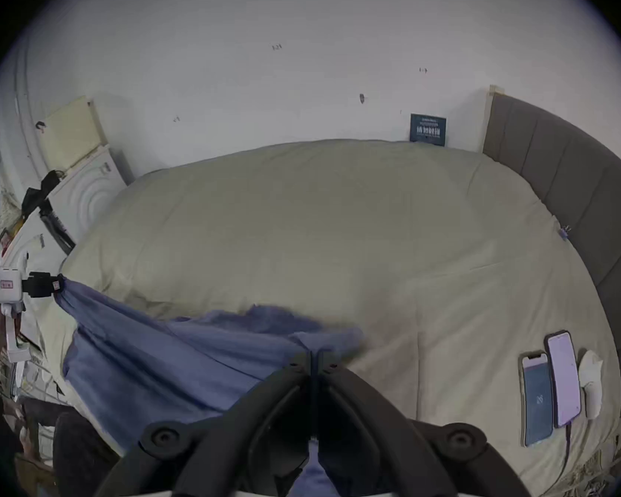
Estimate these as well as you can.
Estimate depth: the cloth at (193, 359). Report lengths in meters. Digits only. 0.183
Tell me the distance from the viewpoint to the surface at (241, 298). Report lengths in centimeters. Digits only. 31.2
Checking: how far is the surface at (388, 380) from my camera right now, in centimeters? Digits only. 20.3
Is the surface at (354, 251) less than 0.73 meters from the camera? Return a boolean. true
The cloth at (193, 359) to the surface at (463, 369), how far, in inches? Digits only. 12.6
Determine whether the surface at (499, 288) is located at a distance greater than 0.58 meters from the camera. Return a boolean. false
